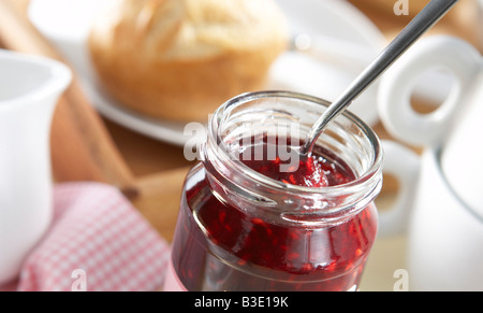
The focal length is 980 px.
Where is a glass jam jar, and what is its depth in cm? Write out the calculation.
Position in the image: (278, 208)
Edges: (164, 289), (368, 128)
Span in the image = √((368 - 164)² + (289 - 128)²) = 260 px
Actual span ≈ 9.3 cm
Depth = focal length · actual span / span in the image = 980 · 9.3 / 260 = 35.1 cm
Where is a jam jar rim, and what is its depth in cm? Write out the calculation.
Position in the image: (283, 185)
Edges: (210, 121), (380, 168)
Span in the image = √((380 - 210)² + (168 - 121)²) = 176 px
Actual span ≈ 6.1 cm
Depth = focal length · actual span / span in the image = 980 · 6.1 / 176 = 34.0 cm
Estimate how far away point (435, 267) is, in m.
0.42
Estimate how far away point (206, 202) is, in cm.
35.8
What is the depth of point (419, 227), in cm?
43.4
